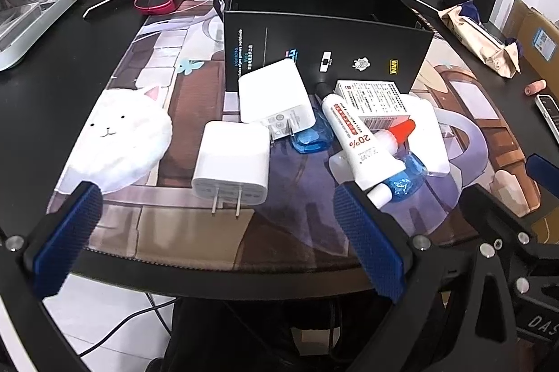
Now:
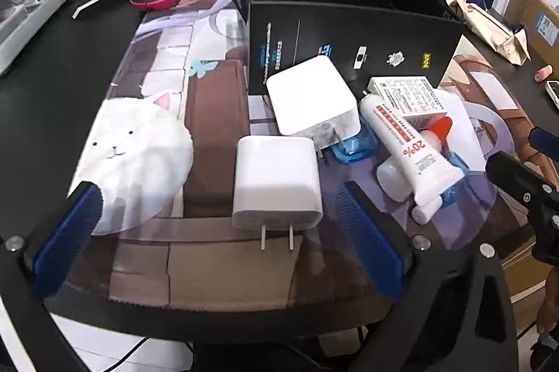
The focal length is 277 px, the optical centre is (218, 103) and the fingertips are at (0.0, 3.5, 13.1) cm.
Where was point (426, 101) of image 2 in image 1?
[389, 104]
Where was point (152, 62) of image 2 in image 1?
[147, 60]
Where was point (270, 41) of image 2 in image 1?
[242, 44]
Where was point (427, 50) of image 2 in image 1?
[394, 57]
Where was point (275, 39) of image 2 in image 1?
[246, 43]
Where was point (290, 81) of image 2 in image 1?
[257, 80]
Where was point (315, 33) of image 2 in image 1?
[285, 39]
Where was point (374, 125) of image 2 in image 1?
[331, 121]
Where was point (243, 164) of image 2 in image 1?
[205, 143]
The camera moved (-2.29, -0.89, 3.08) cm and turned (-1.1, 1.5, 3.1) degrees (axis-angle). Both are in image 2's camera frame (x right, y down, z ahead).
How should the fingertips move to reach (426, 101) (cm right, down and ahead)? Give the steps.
Match in image 1: (389, 104)
Lens distortion: too large to triangulate
Depth by eye ≈ 16.1 cm
Right of the camera ≈ 15.3 cm
Down from the camera ≈ -0.2 cm
Offset = (right, down, depth) − fingertips = (15.3, -0.2, 16.1) − (0.0, 3.5, 13.1) = (15.3, -3.7, 3.0) cm
Would the fingertips close on that exact spot? no
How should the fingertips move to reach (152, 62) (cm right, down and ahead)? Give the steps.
Match in image 1: (147, 60)
Lens distortion: too large to triangulate
Depth by eye ≈ 23.8 cm
Right of the camera ≈ -5.8 cm
Down from the camera ≈ -3.6 cm
Offset = (right, down, depth) − fingertips = (-5.8, -3.6, 23.8) − (0.0, 3.5, 13.1) = (-5.8, -7.1, 10.7) cm
Would the fingertips close on that exact spot? no
